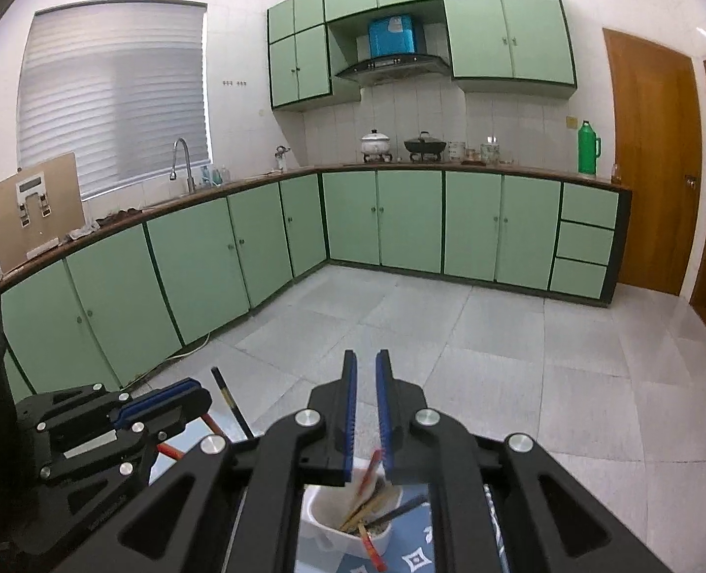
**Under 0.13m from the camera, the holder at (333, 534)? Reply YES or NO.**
NO.

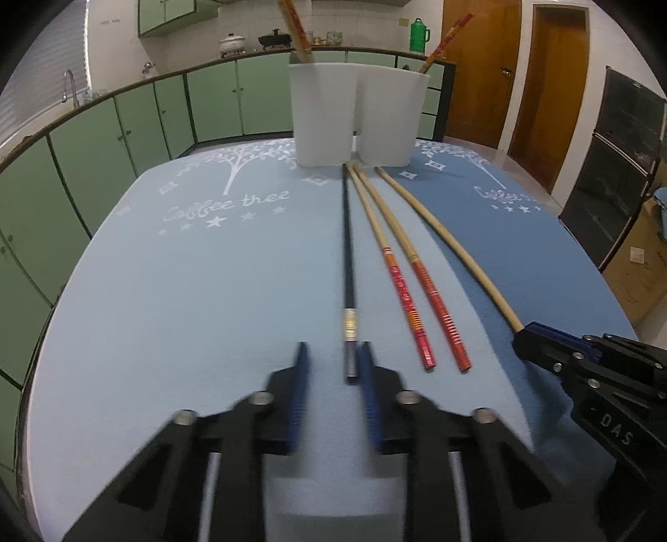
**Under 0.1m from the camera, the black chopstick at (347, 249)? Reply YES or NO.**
NO.

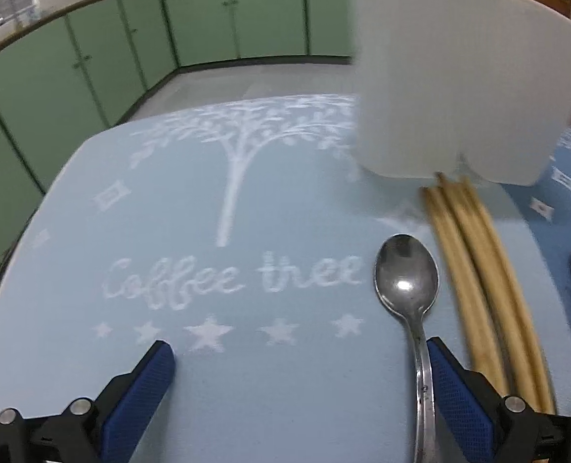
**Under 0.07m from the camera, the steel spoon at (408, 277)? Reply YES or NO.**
NO.

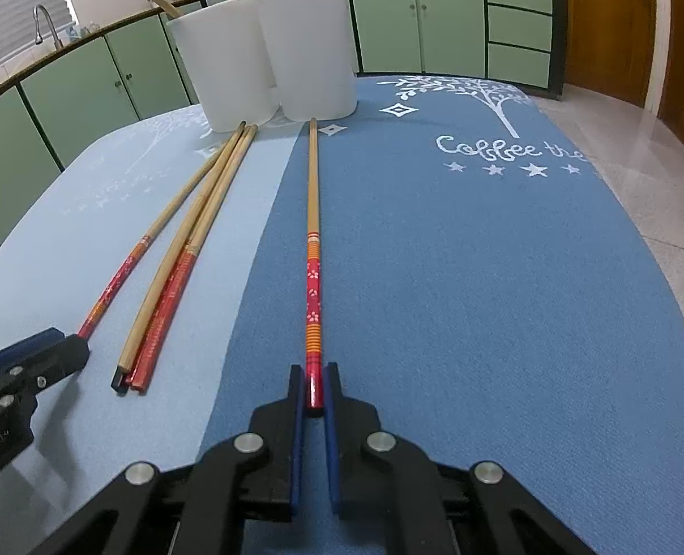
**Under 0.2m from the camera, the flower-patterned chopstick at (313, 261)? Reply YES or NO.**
YES.

